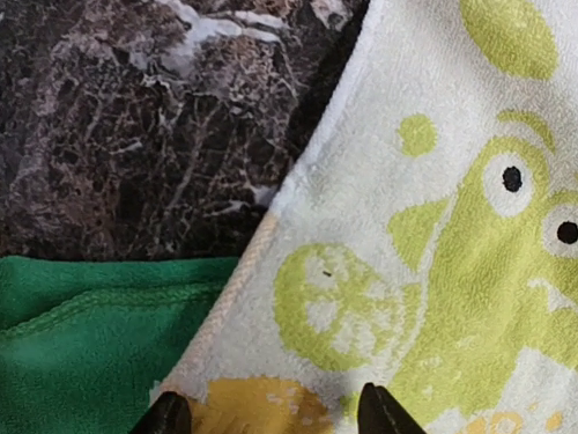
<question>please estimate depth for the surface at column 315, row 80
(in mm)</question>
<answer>119</answer>
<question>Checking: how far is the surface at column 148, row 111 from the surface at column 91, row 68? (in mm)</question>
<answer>25</answer>
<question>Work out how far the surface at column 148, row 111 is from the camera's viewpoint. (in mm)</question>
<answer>116</answer>
